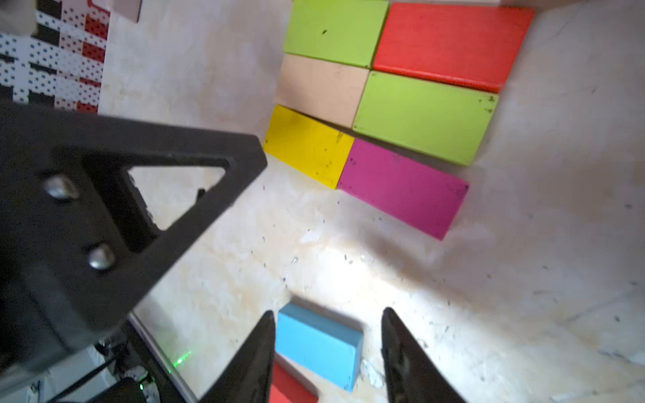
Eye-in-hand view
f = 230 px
Operator: To move the red rectangular block seen at (455, 45) farther from the middle of the picture, which way would it have to go, right or left?
Robot: right
Operator: If a vertical line swept across the image from left to right, which would it hit last: the blue block seen at (323, 345) or the red rectangular block seen at (455, 45)?
Robot: the red rectangular block
Operator: Were the photo printed and hung upside down on a wall, which of the red rectangular block seen at (455, 45) or the yellow block seen at (301, 141) would be seen nearer the floor?
Robot: the red rectangular block
Operator: If the yellow block seen at (301, 141) and the magenta block seen at (413, 192) were swept rightward together in the camera's view, which of the magenta block seen at (413, 192) or the yellow block seen at (301, 141) would be at the back, liable to be bumped from behind?
Robot: the yellow block
Operator: Is the x-value of the magenta block seen at (413, 192) larger than that of the yellow block seen at (301, 141) in the image?
Robot: yes
